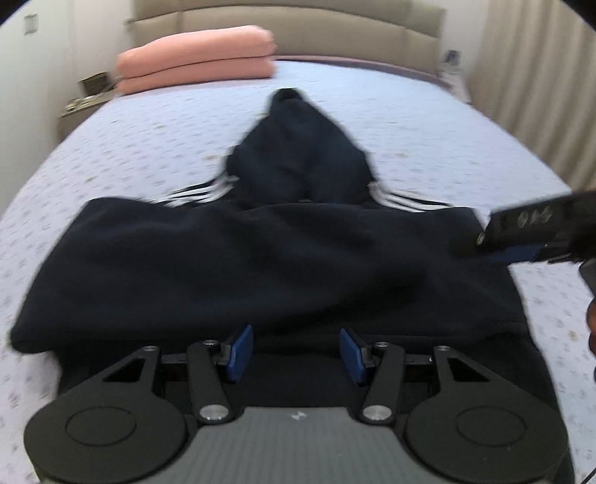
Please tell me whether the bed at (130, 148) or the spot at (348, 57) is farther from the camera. Looks like the spot at (348, 57).
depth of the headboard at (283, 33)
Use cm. Maybe 107.2 cm.
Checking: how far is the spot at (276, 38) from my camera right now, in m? I'd say 1.085 m.
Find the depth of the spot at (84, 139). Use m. I'd estimate 0.452 m.
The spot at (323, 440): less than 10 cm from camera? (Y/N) Y
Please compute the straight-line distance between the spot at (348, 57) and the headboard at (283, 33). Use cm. Looks like 38.3 cm.
